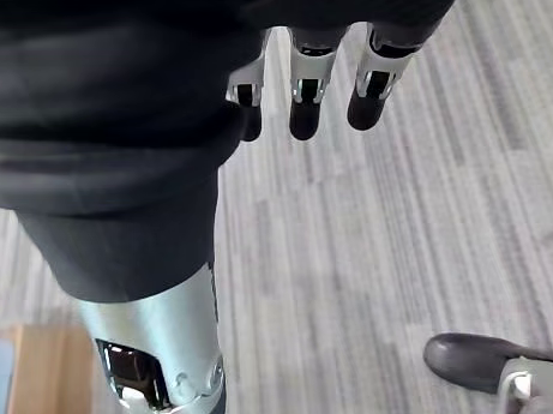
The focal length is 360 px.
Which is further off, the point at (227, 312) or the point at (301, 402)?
the point at (227, 312)
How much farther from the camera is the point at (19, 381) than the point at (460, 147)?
195mm
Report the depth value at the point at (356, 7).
58mm
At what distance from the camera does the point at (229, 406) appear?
683mm
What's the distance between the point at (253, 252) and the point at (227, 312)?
135mm
